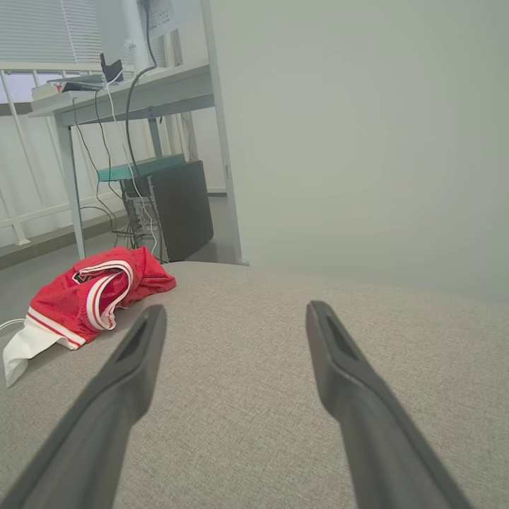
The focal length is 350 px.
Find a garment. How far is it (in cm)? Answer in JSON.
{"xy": [114, 278], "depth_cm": 43.8}
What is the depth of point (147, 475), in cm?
25.2
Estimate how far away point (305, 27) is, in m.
0.665
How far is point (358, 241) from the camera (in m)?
0.777
